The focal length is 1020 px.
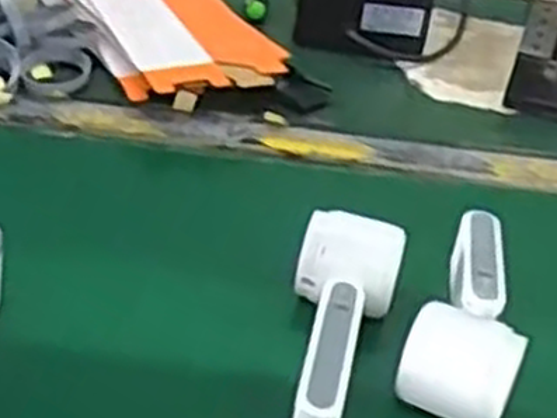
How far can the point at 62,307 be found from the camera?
2.053 feet

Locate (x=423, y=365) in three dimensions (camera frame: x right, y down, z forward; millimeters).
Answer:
(76, 83, 568)

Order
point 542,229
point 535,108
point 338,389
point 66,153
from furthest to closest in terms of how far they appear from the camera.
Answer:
point 542,229
point 535,108
point 66,153
point 338,389

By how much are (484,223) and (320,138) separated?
0.167 m

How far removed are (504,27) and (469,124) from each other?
0.182 metres

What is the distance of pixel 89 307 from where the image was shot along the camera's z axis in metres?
0.635

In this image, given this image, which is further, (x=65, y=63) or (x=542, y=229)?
(x=542, y=229)

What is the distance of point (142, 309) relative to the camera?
0.653 meters

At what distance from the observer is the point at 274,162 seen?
765 millimetres

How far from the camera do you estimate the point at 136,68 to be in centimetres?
81.2

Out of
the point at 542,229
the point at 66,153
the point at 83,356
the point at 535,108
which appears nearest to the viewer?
the point at 83,356

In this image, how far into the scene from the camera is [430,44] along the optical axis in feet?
3.071

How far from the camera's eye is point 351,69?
88.7 centimetres

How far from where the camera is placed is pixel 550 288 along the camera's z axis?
3.797 ft

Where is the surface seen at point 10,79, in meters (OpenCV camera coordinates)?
(-0.216, -0.105, 0.805)

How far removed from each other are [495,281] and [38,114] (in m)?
0.375

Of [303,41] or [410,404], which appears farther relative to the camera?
[303,41]

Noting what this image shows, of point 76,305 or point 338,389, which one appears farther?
point 76,305

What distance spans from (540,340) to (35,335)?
0.710 m

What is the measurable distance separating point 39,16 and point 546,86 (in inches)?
16.32

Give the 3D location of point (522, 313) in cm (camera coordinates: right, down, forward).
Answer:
(25.8, 11.1, 115.8)

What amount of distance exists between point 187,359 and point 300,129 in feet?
0.773

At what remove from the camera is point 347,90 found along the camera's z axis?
86.1 centimetres
